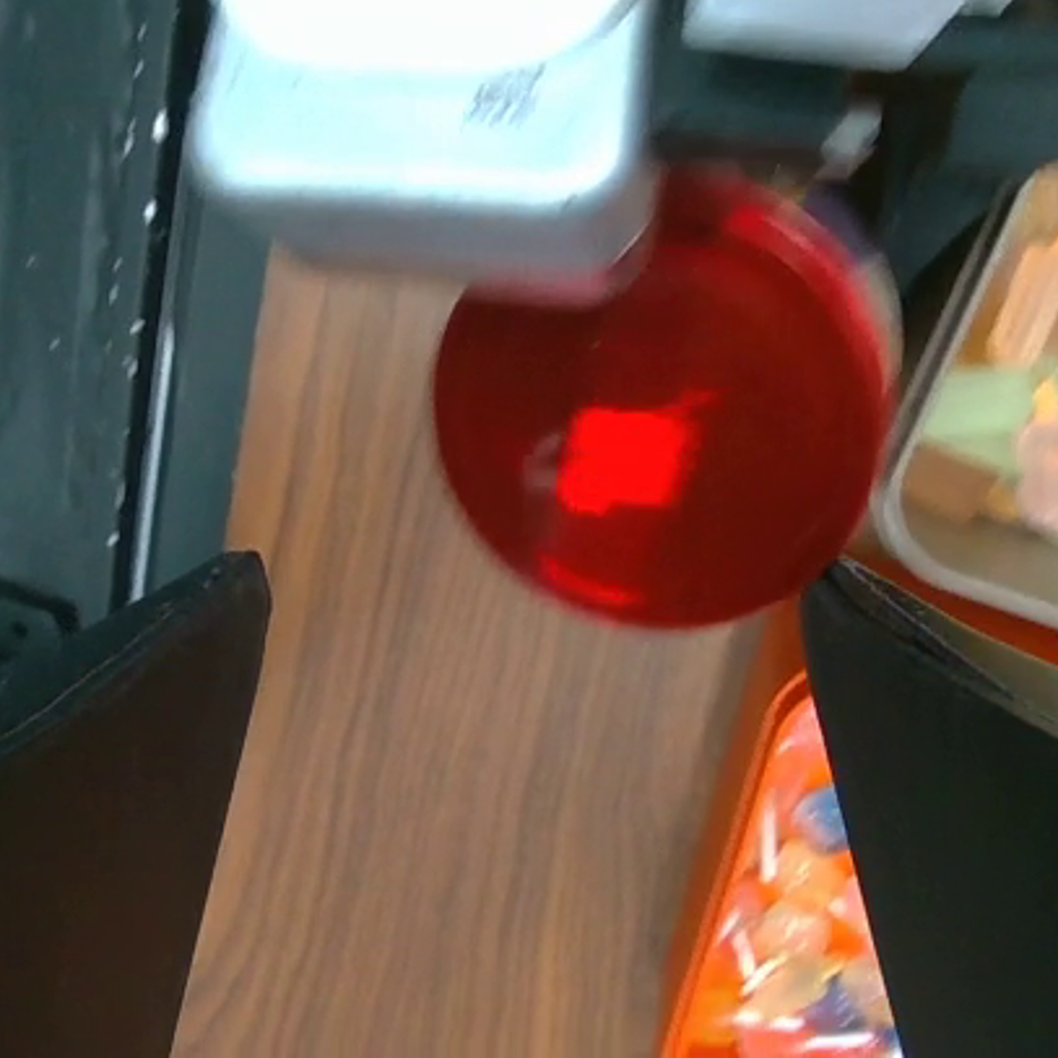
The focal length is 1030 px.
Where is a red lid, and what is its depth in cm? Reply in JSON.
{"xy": [661, 448], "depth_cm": 13.5}
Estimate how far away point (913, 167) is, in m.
0.161
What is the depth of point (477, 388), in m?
0.138
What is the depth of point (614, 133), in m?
0.082
